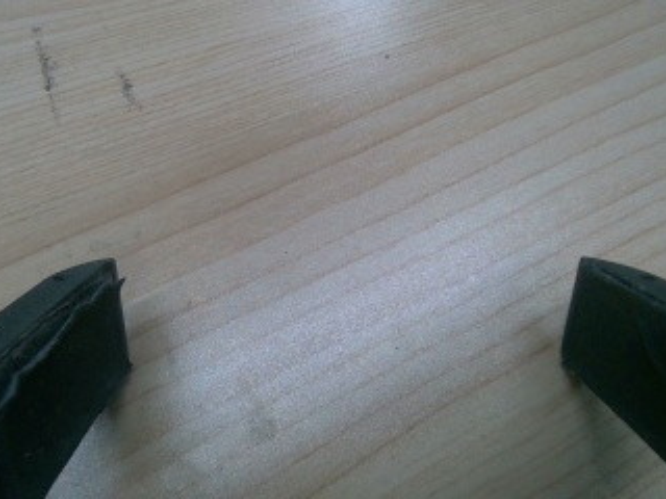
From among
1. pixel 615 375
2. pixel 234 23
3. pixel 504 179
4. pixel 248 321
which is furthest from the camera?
pixel 234 23

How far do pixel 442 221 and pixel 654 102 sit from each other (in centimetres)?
7.8

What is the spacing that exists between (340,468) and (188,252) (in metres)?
0.06

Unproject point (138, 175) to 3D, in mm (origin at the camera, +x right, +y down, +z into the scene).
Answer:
(-51, -19, 114)

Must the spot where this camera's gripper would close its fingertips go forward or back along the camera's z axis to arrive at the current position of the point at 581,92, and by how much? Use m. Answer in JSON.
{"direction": "forward", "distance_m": 0.024}

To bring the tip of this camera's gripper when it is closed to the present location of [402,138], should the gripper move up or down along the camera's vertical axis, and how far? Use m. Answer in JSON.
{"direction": "up", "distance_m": 0.038}

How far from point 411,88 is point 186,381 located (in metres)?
0.10

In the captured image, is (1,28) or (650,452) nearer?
(650,452)

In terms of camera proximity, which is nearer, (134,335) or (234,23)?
(134,335)

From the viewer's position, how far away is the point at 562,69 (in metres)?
0.14

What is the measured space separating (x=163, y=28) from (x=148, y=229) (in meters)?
0.07

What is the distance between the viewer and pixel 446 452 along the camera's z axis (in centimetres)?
9.1

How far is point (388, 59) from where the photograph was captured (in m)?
0.14

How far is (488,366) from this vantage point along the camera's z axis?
99 millimetres

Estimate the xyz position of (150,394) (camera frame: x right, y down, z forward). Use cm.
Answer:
(-3.8, 3.0, 9.0)

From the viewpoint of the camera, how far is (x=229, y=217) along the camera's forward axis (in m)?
0.11

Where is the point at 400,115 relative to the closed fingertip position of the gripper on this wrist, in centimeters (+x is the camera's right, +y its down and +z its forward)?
(1.9, -4.5, 1.5)

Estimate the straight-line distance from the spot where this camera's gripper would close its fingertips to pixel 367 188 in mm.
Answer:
25

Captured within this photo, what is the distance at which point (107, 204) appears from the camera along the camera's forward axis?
0.11 meters

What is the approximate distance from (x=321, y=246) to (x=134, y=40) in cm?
9.3

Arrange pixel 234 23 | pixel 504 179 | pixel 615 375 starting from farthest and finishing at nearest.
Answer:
pixel 234 23
pixel 504 179
pixel 615 375

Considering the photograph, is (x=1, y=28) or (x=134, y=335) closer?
(x=134, y=335)

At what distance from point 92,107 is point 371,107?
8.0cm

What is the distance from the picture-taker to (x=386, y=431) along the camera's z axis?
0.299 feet

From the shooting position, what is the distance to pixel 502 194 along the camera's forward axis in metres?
0.12

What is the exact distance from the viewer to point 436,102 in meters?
0.13

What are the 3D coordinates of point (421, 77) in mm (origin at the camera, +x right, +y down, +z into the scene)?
(26, -51, 136)
